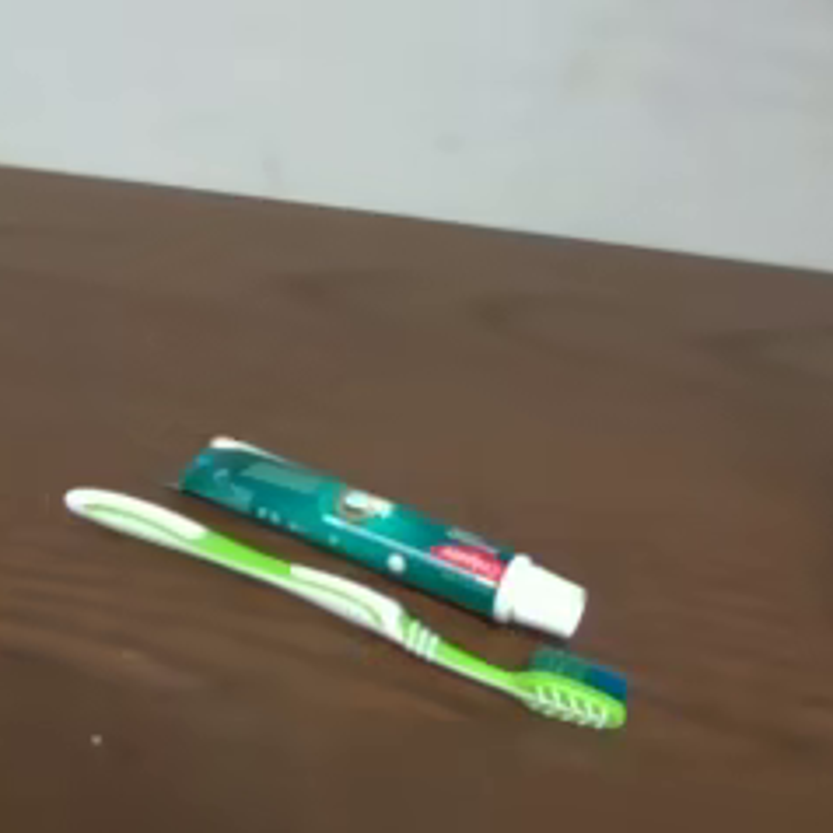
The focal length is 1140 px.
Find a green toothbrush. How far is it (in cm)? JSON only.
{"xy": [568, 691], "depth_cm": 32.3}
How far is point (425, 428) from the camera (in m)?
0.444
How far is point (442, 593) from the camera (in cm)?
35.0
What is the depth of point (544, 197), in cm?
60.7
